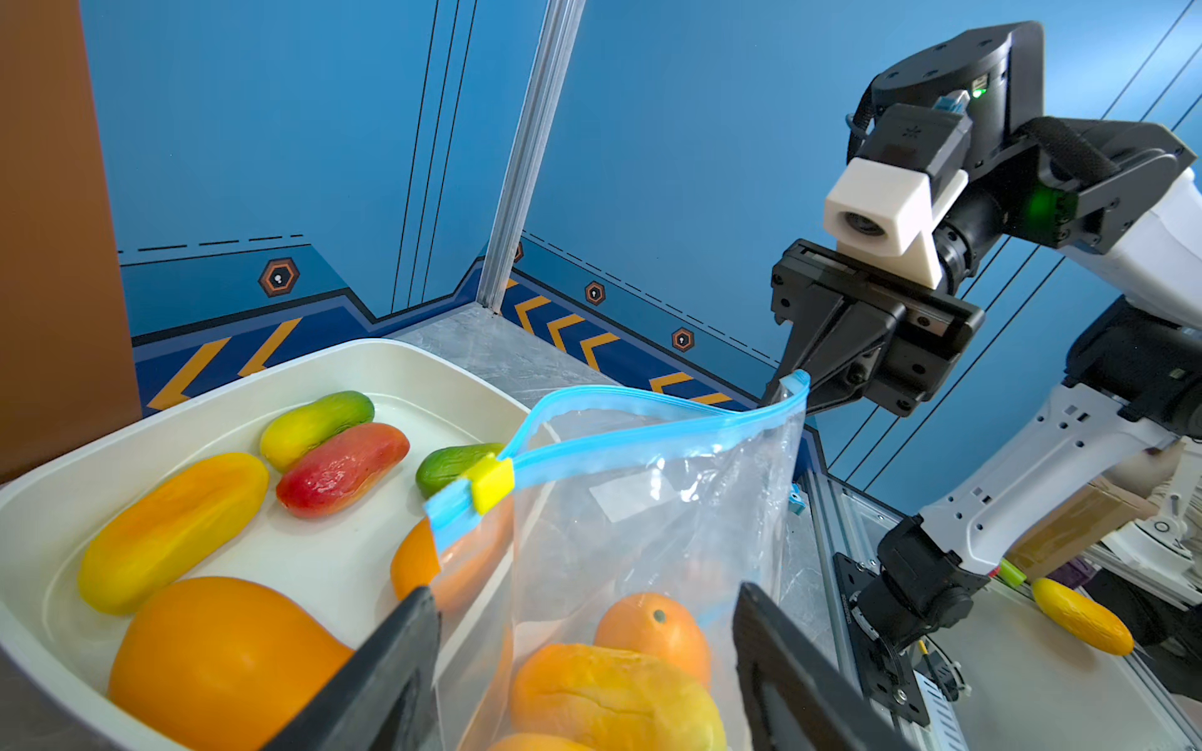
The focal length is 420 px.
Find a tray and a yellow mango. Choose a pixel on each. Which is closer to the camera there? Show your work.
Tray: at (323, 561), depth ≈ 35.2 cm
Yellow mango: at (202, 507), depth ≈ 30.7 cm
Compare the depths: 30.7 < 35.2
Closer to the camera: yellow mango
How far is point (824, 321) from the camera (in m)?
0.23
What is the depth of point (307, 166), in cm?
45.3
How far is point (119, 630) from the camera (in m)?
0.27
